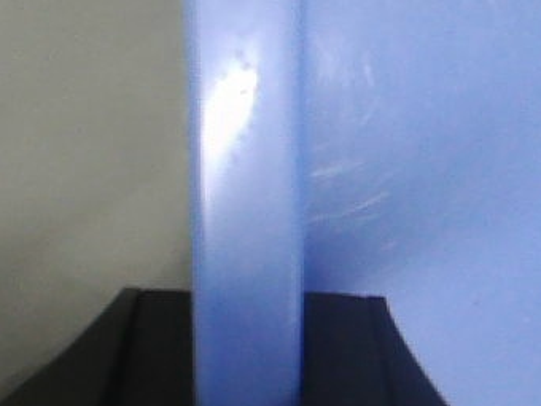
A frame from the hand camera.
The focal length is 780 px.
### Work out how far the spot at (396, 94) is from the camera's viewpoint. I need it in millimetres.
159

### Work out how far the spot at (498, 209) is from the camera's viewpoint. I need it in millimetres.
165

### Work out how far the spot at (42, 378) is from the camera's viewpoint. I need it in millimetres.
86

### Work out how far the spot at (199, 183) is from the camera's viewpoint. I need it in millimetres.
88

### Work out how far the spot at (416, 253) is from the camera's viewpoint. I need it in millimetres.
166

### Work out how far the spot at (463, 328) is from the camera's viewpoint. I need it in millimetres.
173

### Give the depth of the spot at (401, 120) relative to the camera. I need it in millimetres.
161

